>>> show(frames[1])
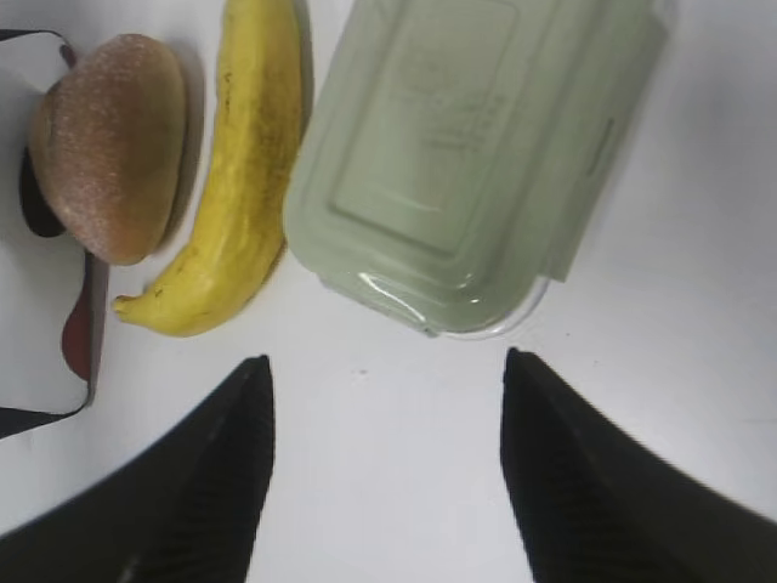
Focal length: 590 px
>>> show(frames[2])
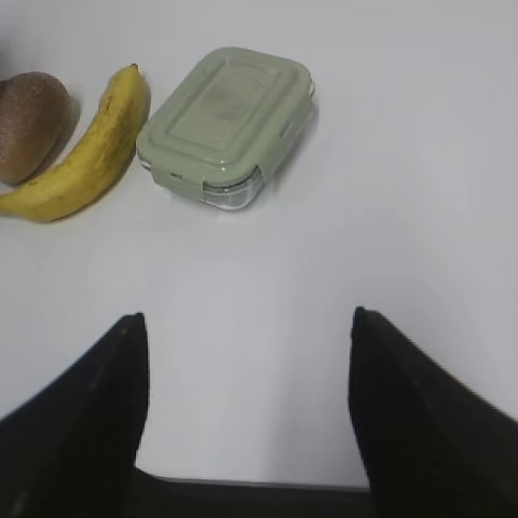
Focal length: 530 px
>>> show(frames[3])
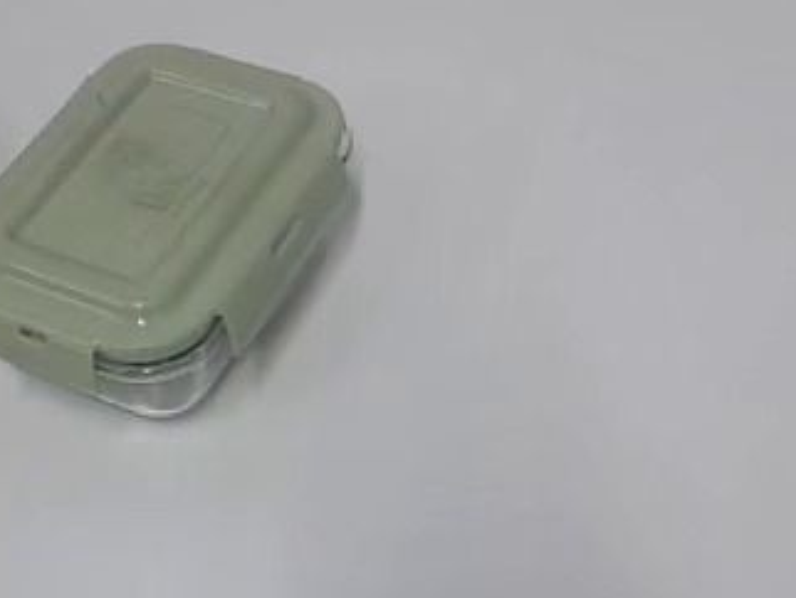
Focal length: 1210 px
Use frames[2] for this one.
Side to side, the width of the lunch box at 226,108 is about 0.108 meters.
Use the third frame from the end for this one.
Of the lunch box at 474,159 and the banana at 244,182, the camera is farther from the banana.
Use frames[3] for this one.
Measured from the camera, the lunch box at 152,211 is 0.401 meters away.
